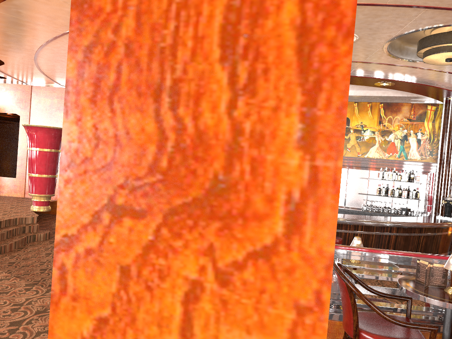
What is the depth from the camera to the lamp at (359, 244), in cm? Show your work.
Opposite edges: (356, 236), (356, 263)
Physical span across the view ≈ 27.1 cm
Span in the image = 263 − 236 = 27 px
Focal length ≈ 390 px
Distance from the camera = focal length × physical span / span in the image = 390 × 27.1 / 27 = 391.4 cm
